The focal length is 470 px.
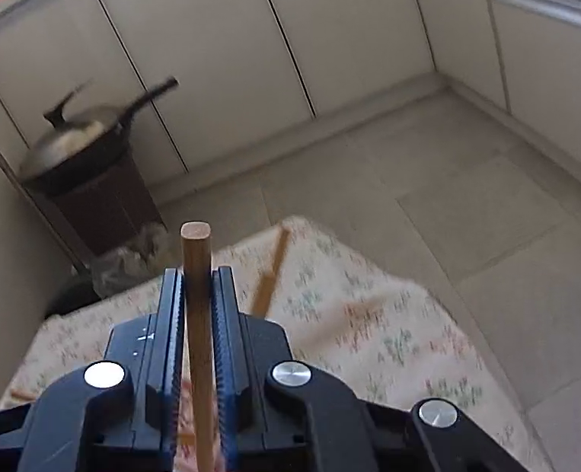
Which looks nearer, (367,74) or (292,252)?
(292,252)

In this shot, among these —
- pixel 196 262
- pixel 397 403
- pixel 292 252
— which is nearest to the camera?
pixel 196 262

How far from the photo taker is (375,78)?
129.0cm

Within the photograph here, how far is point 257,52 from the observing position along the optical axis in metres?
1.18

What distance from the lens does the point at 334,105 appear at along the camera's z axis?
4.312 feet

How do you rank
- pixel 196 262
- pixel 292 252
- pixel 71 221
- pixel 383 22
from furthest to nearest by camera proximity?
pixel 383 22 → pixel 71 221 → pixel 292 252 → pixel 196 262

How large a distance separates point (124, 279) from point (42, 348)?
12.96 inches

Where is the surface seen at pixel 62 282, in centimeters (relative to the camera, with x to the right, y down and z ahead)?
(-60.8, 14.2, 116.3)

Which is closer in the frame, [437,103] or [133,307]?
[133,307]

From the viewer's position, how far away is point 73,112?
43.59 inches

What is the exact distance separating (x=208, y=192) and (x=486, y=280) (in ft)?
2.89

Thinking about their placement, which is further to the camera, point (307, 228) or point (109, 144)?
point (109, 144)

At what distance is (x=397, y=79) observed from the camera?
1.31 metres

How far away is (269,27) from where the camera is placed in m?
1.14

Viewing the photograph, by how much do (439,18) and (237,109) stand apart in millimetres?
615

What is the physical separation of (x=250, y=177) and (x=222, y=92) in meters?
0.28

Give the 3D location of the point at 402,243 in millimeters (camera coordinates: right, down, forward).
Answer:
(234, 19, 959)

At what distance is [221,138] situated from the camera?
130.3 centimetres

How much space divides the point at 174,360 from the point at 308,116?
4.237ft

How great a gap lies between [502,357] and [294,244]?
387 mm

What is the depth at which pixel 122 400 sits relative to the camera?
0.238 ft

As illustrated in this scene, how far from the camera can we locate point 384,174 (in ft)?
3.81

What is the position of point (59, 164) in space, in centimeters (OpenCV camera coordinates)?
(-49.6, -14.7, 91.8)
